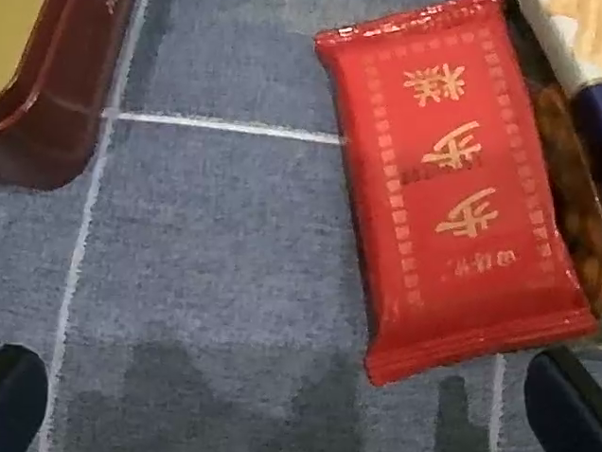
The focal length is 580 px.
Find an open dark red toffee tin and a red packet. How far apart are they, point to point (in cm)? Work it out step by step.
Open dark red toffee tin: at (68, 91), depth ≈ 15.1 cm
Red packet: at (447, 186), depth ≈ 15.2 cm
Difference across the image ≈ 10.6 cm
Depth difference = 15.2 - 15.1 = 0.1 cm
Distance = √(difference across the image² + depth difference²) = √(10.6² + 0.1²) = 10.6 cm
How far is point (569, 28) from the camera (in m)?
0.15
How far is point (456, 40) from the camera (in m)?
0.16
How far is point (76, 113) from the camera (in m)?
0.16
